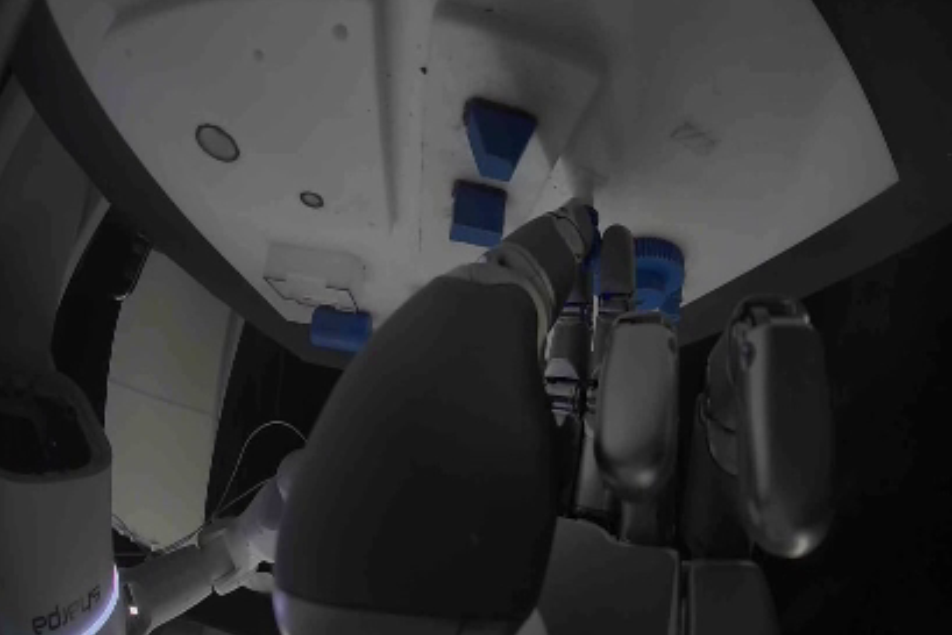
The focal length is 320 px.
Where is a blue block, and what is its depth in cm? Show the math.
Position in the image: (496, 136)
Endpoints: (482, 175), (503, 109)
Apparent size = √((503 − 482)² + (175 − 109)²) = 69 px
True size ≈ 1.9 cm
Distance = focal length × true size ÷ apparent size = 320 × 1.9 ÷ 69 = 8.8 cm
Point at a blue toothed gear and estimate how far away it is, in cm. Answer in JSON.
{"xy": [659, 268], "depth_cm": 17.0}
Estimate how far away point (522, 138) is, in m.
0.094
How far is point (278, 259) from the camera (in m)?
0.187
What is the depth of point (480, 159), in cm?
9.3
